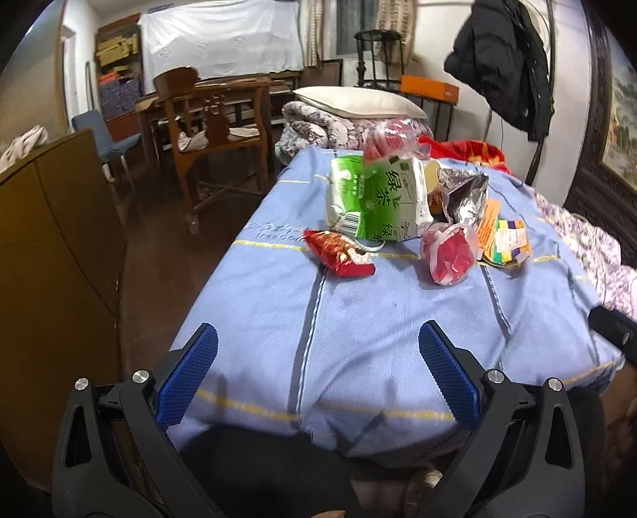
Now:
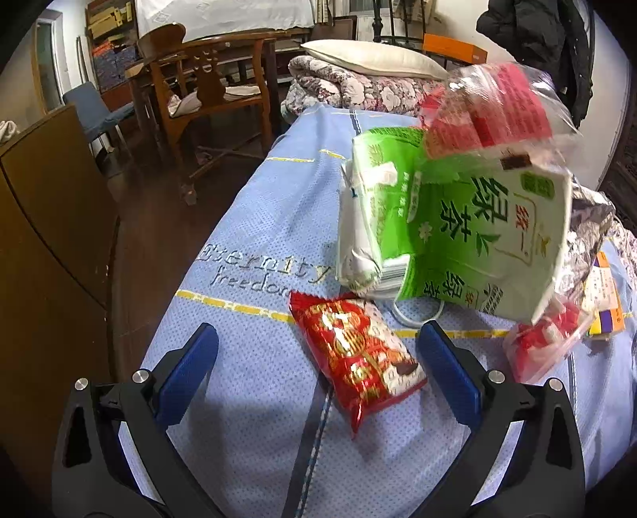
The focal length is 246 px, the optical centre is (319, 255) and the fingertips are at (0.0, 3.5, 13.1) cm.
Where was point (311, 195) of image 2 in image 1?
[310, 198]
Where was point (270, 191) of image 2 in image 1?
[284, 197]
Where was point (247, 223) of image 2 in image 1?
[273, 211]
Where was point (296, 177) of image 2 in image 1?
[300, 190]
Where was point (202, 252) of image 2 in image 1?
[247, 225]
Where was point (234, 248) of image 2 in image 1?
[267, 222]
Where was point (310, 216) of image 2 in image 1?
[310, 208]
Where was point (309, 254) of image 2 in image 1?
[310, 224]
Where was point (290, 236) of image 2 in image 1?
[299, 217]
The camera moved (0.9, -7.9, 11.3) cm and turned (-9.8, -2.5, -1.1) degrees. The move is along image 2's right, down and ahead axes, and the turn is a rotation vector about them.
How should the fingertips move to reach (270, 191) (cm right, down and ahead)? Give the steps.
Same point in image 1: (284, 197)
Lens distortion: small
With the camera's turn undone = (284, 197) rotated by (9.8, 2.5, 1.1) degrees = (295, 150)
Shift in y = 150 - 191 = -41 px
Pixels from centre = 150 - 255 = -105 px
Depth = (focal length * move down - pixels from centre * move ahead) / shift = (246 * (-7.9) - (-105) * 11.3) / (-41) = (-1943.4 - (-1186.5)) / (-41) = -756.9 / (-41) = 18.5 cm
Right of the camera ~ -3.8 cm
Down from the camera ~ -5.1 cm
Offset = (right, down, depth) - fingertips = (-3.8, -5.1, 18.5) - (0.0, 3.5, 13.1) = (-3.8, -8.6, 5.4) cm
Would the fingertips close on that exact spot? no
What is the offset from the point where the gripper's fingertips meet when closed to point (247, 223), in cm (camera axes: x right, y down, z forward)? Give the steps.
Same point in image 1: (273, 211)
Lens distortion: small
With the camera's turn undone = (273, 211) rotated by (9.8, 2.5, 1.1) degrees = (283, 165)
Shift in y = 165 - 223 = -58 px
Pixels from centre = 165 - 255 = -90 px
Depth = (focal length * move down - pixels from centre * move ahead) / shift = (246 * (-7.9) - (-90) * 11.3) / (-58) = (-1943.4 - (-1017)) / (-58) = -926.4 / (-58) = 16.0 cm
Right of the camera ~ -4.8 cm
Down from the camera ~ -2.1 cm
Offset = (right, down, depth) - fingertips = (-4.8, -2.1, 16.0) - (0.0, 3.5, 13.1) = (-4.8, -5.6, 2.9) cm
Would the fingertips close on that exact spot? no
